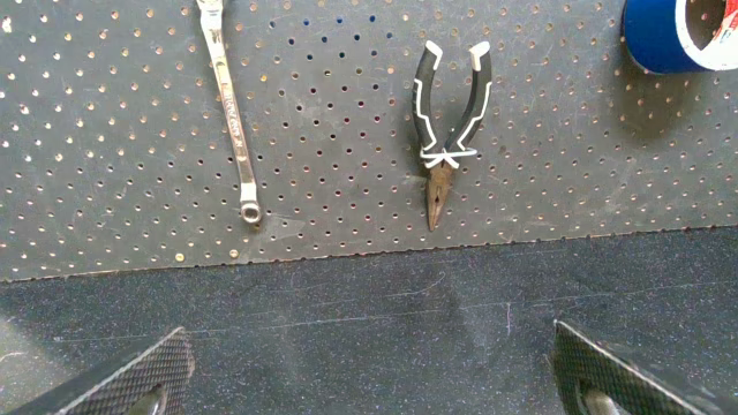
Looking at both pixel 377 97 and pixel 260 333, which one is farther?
pixel 377 97

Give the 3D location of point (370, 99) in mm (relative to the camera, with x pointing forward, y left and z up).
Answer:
(315, -8, 92)

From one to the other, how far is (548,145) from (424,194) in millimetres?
119

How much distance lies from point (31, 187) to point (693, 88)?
589 mm

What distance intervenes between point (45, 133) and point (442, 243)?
36.5cm

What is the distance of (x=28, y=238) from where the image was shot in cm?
34.7

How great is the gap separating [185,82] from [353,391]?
0.27 metres

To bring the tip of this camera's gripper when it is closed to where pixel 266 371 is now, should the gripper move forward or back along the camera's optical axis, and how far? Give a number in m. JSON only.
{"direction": "forward", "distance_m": 0.168}

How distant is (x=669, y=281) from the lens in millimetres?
317

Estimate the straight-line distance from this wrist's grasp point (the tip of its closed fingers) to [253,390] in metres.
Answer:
0.19

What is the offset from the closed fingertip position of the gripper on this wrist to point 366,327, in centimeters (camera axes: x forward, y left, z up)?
(19.6, -0.4, -5.8)

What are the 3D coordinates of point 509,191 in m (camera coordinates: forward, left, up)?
(0.353, -0.140, 0.016)

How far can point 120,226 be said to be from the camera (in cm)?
34.8

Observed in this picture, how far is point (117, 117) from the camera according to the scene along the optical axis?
0.31m

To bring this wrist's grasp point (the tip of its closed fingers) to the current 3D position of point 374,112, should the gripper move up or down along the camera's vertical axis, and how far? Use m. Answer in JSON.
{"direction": "up", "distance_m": 0.118}

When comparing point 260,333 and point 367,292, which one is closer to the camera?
point 260,333

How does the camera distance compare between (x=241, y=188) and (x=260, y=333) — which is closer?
(x=260, y=333)

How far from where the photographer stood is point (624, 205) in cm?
36.3

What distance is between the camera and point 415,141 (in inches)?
13.01

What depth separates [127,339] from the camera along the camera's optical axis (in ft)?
0.96

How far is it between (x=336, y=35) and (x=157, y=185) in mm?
204

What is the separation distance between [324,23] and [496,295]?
0.856 feet

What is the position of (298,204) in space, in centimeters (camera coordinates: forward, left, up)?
(34.8, 5.9, 0.4)

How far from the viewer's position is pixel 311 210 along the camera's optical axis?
35.1cm

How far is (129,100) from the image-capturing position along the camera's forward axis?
305mm
